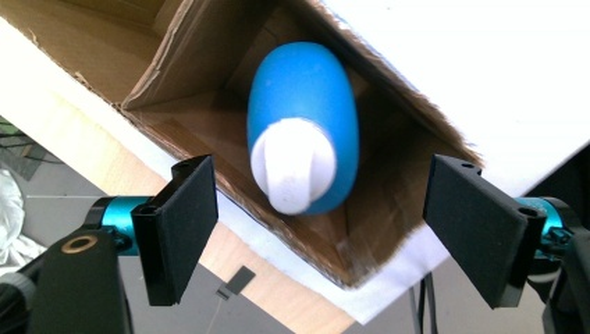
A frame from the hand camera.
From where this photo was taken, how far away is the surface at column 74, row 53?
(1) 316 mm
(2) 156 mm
(2) 156 mm

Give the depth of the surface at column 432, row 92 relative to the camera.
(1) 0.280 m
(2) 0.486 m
(1) 0.280 m

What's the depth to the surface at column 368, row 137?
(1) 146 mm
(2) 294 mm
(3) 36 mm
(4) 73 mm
(2) 294 mm

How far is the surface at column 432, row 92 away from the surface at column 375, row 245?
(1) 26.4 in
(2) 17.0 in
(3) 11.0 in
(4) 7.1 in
(4) 7.1 in

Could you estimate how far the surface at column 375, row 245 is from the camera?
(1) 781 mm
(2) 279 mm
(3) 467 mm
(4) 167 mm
(4) 167 mm

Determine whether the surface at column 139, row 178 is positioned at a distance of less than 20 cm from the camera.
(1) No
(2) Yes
(1) No

